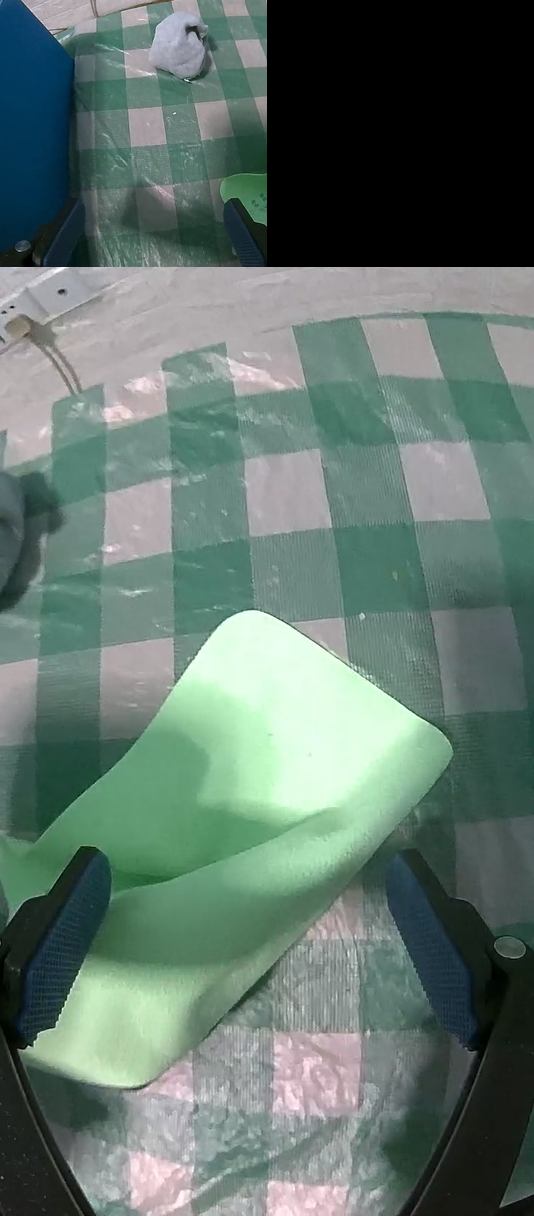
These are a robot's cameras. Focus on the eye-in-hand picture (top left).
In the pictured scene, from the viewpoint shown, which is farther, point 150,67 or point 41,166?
point 150,67

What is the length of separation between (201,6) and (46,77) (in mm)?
186

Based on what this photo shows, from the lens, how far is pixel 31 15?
0.157m

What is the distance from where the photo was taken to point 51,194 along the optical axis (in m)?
0.155

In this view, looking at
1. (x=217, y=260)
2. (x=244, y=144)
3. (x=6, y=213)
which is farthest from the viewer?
(x=244, y=144)

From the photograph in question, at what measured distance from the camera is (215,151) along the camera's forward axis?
177mm

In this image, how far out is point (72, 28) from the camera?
24.8 centimetres

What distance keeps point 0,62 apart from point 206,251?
7.79 inches

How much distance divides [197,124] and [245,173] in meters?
0.059

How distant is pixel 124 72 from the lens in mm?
215

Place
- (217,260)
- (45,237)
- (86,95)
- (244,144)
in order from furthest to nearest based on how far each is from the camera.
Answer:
(86,95)
(244,144)
(217,260)
(45,237)

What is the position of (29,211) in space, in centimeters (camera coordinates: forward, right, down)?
(12.8, -6.8, 4.9)

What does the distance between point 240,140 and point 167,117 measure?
0.219 feet

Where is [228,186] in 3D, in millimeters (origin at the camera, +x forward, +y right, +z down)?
(164, 76, 42)

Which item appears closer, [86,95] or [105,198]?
[105,198]

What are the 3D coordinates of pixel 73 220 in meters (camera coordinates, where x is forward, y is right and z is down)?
(0.095, -0.028, 0.040)

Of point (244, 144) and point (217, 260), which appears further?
point (244, 144)

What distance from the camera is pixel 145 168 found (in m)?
0.179

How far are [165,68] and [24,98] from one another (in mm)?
122

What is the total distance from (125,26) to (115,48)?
0.033 m

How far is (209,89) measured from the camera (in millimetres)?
198

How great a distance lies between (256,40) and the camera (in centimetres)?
20.4

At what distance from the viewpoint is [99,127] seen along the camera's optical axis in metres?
0.194
